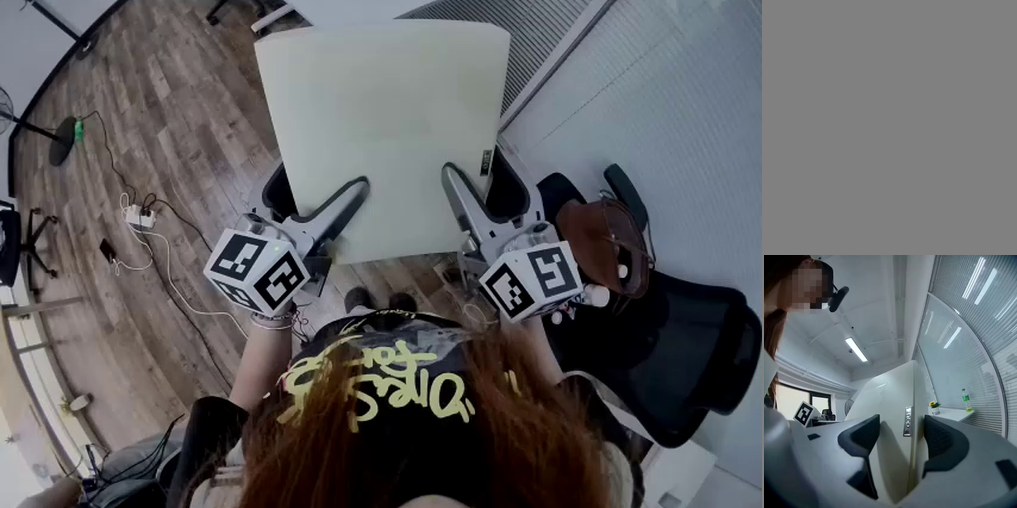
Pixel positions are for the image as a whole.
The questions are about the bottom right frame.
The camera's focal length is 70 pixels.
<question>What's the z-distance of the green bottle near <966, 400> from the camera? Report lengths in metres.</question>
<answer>Around 0.47 m.</answer>
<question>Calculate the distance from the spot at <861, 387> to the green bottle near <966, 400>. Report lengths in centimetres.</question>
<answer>It's about 364 cm.</answer>
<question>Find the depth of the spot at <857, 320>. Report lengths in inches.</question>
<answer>Looks like 68 in.</answer>
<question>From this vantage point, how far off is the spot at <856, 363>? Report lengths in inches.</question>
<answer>Its depth is about 140 in.</answer>
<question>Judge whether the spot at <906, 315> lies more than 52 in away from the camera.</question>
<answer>yes</answer>
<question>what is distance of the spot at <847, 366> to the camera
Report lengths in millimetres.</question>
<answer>Roughly 3506 mm.</answer>
